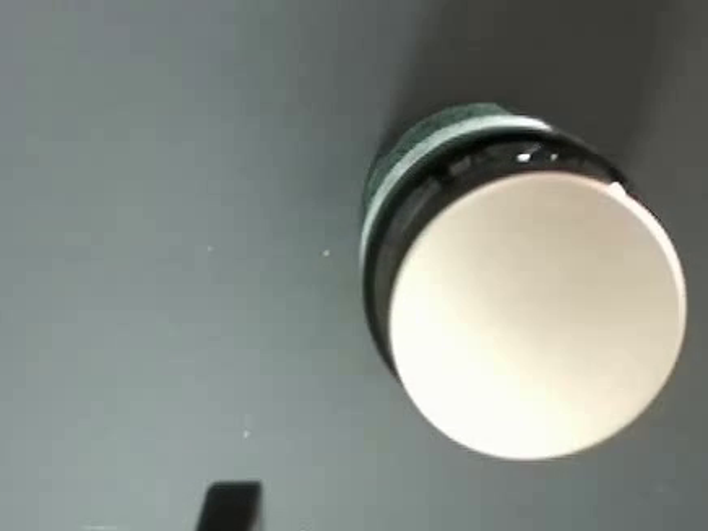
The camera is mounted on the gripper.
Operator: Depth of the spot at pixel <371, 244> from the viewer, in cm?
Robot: 26.1 cm.
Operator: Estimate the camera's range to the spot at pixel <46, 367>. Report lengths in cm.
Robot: Somewhere near 35.0 cm.
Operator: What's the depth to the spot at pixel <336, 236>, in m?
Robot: Depth: 0.342 m.
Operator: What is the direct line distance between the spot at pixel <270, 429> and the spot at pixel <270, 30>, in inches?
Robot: Straight line: 4.5 in.
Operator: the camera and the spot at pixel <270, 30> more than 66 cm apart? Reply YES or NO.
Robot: NO
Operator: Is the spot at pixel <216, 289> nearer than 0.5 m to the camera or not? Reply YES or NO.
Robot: YES
